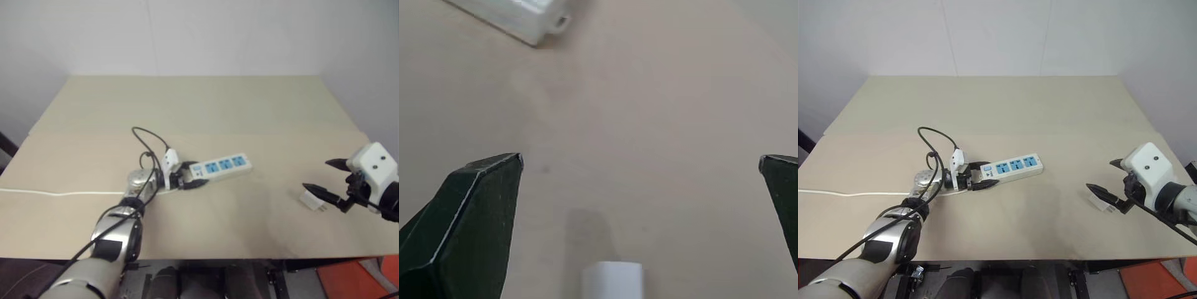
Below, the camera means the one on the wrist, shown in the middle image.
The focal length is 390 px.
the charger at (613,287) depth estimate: 6.8 in
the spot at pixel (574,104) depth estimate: 9.4 in
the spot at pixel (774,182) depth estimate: 3.7 in
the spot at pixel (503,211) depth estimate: 3.5 in
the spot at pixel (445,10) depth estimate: 9.5 in
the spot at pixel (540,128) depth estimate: 8.9 in
